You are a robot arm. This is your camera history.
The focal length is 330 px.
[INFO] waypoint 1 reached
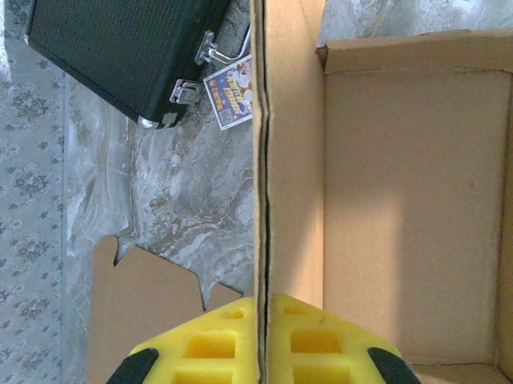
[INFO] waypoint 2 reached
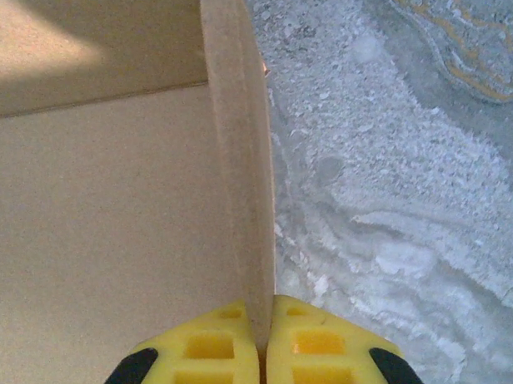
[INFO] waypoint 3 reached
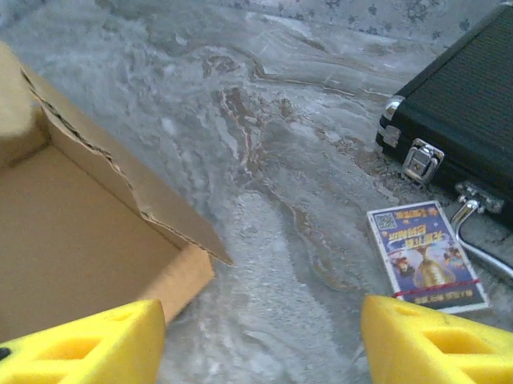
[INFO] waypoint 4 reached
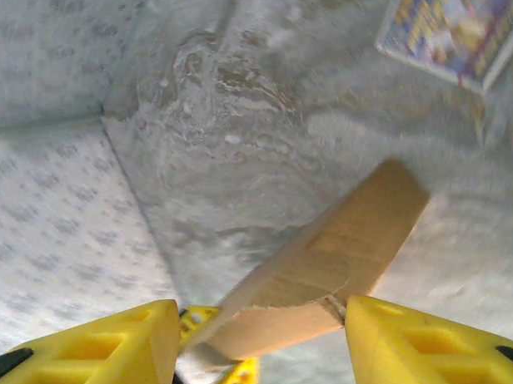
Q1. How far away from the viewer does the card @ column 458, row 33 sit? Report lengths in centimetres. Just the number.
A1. 21.8

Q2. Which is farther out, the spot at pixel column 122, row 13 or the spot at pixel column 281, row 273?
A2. spot at pixel column 122, row 13

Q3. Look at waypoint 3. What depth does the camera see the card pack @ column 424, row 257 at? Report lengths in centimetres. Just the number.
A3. 24.0

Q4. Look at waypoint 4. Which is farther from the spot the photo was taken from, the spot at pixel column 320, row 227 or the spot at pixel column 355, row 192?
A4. spot at pixel column 355, row 192

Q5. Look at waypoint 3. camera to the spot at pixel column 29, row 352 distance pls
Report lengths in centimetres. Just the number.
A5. 6.5

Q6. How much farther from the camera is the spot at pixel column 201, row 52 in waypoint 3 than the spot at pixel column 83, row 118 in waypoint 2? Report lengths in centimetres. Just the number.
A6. 32.5

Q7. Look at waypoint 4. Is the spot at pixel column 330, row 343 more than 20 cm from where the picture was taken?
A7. yep

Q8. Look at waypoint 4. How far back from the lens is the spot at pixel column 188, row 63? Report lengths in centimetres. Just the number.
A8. 47.6

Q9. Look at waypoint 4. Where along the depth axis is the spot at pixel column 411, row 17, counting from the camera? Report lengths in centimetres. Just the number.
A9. 23.5

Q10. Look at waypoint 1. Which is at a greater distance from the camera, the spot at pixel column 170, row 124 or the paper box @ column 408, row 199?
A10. spot at pixel column 170, row 124

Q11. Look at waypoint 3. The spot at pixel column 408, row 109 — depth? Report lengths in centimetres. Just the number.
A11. 26.3

